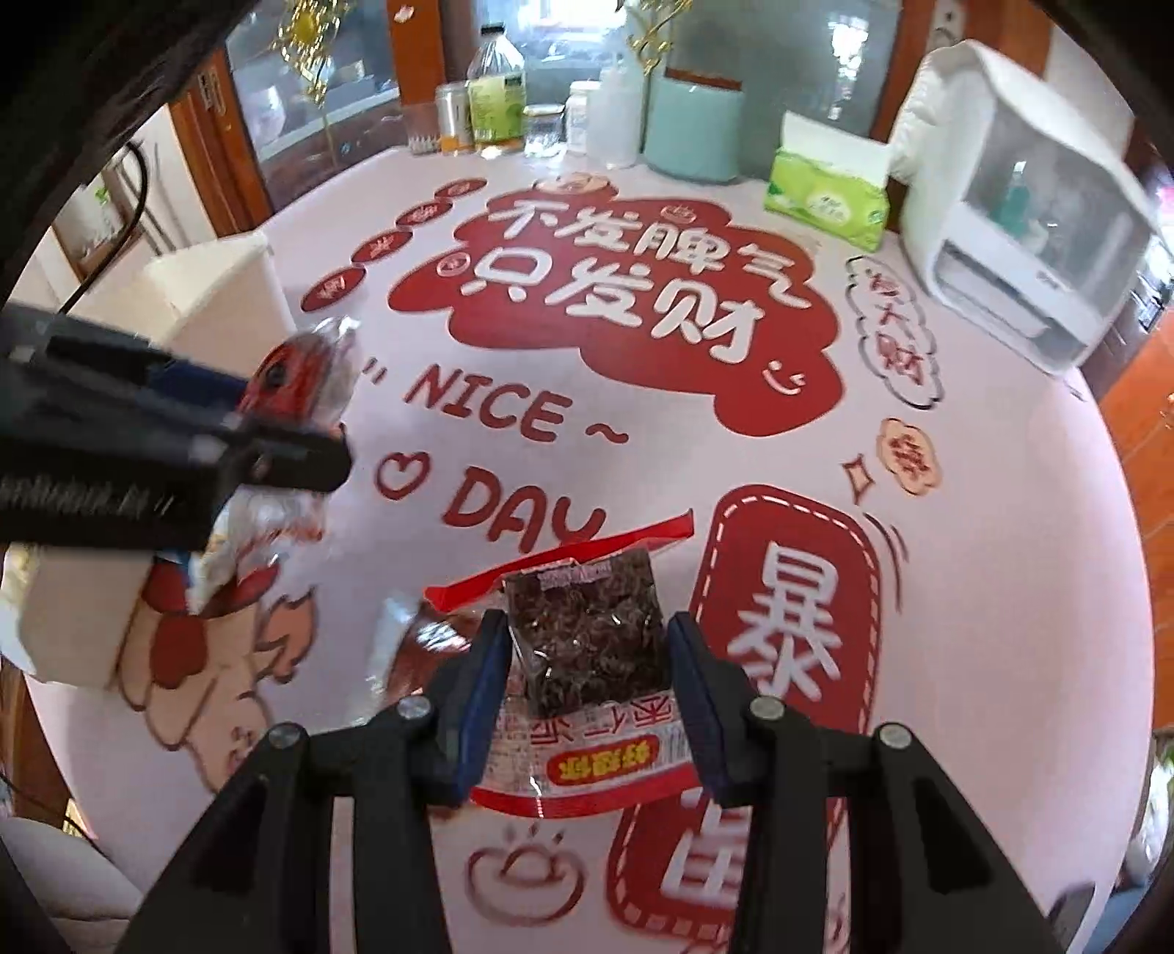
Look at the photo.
Of the green tissue box near (805, 190) and the small dark snack near (588, 627), the larger object in real life is the green tissue box.
toward the green tissue box near (805, 190), the camera-relative depth direction for the small dark snack near (588, 627): farther
toward the teal canister near (711, 133), the camera-relative depth direction for the small dark snack near (588, 627): farther
Moving the green tissue box near (805, 190) over to the small dark snack near (588, 627) requires a horizontal shift in the frame to the left.
Sliding the small dark snack near (588, 627) over to the green tissue box near (805, 190) would move it in the image in this vertical direction: up.
the on-screen vertical direction for getting the small dark snack near (588, 627) to the teal canister near (711, 133) is up
